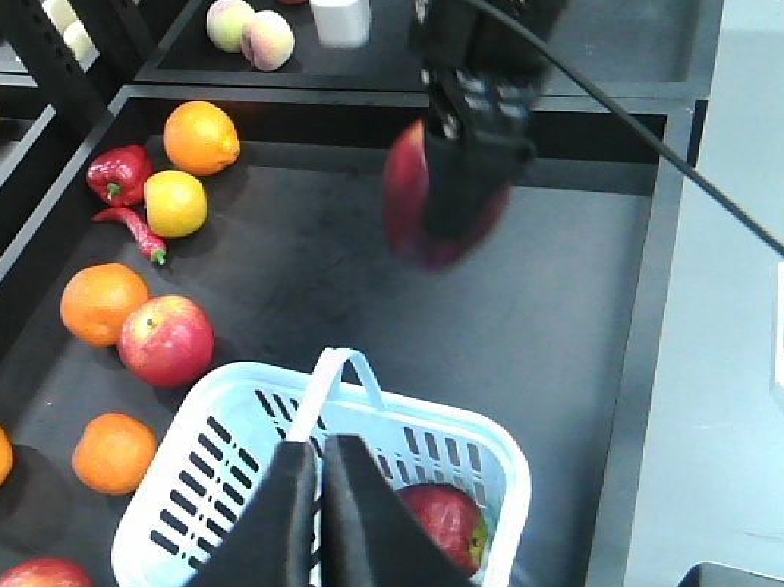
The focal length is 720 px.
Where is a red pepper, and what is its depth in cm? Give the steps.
Position in the image: (117, 174)
Endpoints: (119, 148), (119, 205)
Apparent size = 205 - 148 = 57 px
True size: about 7.6 cm
Distance from the camera = focal length * true size / apparent size = 720 * 7.6 / 57 = 96.0 cm
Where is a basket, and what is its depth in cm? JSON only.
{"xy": [248, 406], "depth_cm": 60.8}
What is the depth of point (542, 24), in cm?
34.8
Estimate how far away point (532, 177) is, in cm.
81.5
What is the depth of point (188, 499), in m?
0.579
